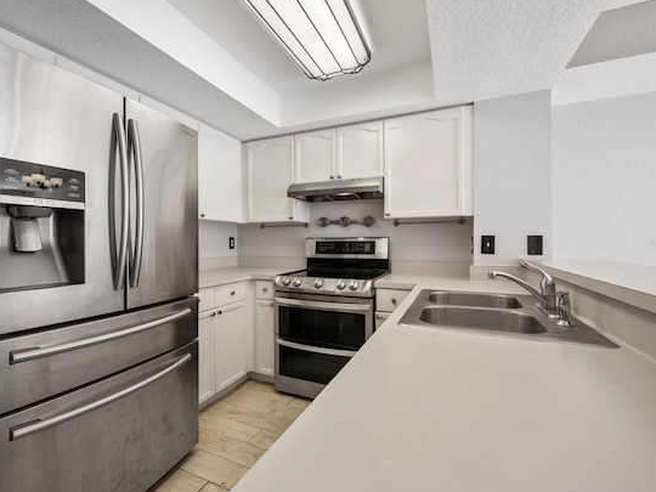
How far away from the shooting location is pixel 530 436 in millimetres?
516

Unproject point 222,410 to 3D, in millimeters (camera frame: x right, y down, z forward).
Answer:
(-728, 1124, 2197)

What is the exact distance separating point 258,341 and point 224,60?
203 centimetres

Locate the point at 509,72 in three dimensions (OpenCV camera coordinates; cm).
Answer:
(99, -96, 187)

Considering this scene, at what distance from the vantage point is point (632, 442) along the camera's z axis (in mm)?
510

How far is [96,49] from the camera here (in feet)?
4.84

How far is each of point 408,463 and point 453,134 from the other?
231 cm

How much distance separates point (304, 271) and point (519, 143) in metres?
1.79

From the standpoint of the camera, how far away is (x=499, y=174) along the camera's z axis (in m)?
2.26

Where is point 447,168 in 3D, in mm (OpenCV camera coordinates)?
(830, -547, 2357)

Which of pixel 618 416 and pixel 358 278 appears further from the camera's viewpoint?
pixel 358 278

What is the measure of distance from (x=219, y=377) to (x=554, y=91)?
3012 millimetres

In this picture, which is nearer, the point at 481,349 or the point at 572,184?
the point at 481,349

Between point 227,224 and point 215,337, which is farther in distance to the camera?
point 227,224

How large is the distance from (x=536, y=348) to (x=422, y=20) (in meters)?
1.75

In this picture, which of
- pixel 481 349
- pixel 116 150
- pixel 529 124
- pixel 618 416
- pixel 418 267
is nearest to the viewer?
pixel 618 416

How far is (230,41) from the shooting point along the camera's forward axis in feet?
6.29

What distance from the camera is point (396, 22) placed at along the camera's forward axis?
184cm

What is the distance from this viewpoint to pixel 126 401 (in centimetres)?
129

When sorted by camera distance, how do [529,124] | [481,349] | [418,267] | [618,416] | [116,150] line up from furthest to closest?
[418,267] → [529,124] → [116,150] → [481,349] → [618,416]

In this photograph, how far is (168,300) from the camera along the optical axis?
4.94ft

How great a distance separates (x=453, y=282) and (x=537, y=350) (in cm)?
126

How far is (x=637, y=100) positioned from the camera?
2.20 m
